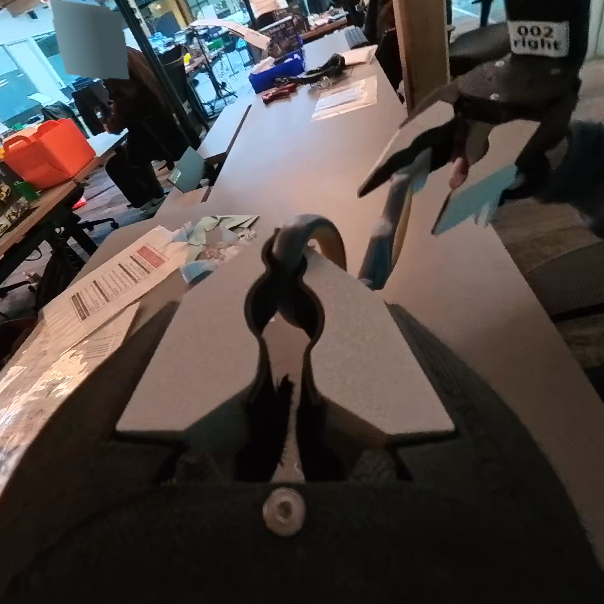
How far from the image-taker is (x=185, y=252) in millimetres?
631

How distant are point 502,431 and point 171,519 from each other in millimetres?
58

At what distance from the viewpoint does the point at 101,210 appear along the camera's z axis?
3.651 metres

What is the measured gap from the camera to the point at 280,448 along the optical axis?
327 mm

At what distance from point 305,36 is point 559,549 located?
4194 mm

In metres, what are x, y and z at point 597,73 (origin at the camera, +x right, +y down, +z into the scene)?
(1.929, -1.514, 2.260)

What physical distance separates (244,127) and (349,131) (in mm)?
579

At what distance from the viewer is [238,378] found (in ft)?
0.249

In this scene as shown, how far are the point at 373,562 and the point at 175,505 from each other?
0.092ft

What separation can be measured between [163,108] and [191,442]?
8.960 ft

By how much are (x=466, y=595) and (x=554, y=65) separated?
32.7 centimetres

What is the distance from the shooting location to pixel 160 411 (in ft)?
0.226

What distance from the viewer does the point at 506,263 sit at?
38.7cm

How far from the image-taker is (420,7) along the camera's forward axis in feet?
4.447

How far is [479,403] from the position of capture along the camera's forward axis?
2.90 inches

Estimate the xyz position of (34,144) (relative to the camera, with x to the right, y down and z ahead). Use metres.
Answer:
(-1.562, -0.920, 1.891)

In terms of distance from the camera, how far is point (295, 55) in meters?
1.665

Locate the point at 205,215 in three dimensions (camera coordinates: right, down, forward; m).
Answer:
(-0.207, -0.186, 0.719)
